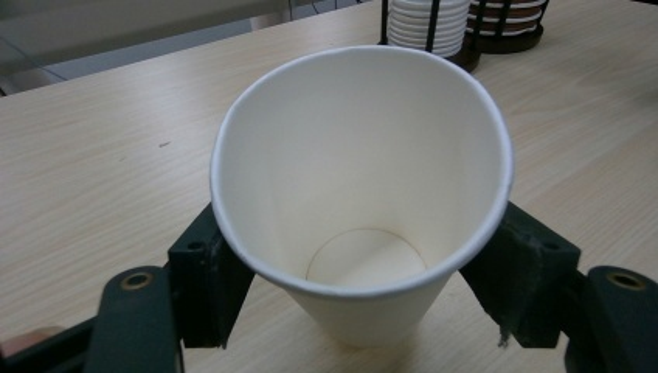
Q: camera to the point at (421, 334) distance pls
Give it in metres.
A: 0.153 m.
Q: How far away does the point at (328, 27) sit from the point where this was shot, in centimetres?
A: 45.3 cm.
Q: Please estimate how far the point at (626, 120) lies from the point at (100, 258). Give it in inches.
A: 15.0 in.
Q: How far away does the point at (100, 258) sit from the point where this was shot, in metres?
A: 0.189 m.
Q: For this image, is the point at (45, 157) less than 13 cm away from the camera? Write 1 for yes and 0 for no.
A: 0
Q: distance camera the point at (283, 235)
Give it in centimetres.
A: 11.4 cm.
